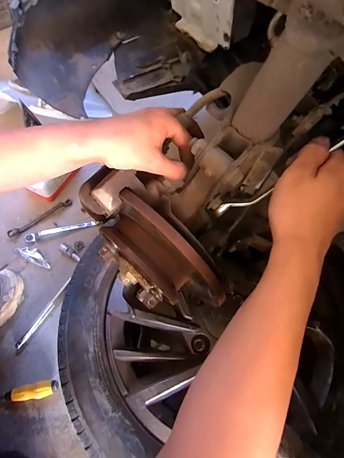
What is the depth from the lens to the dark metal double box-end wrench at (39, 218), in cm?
79.6
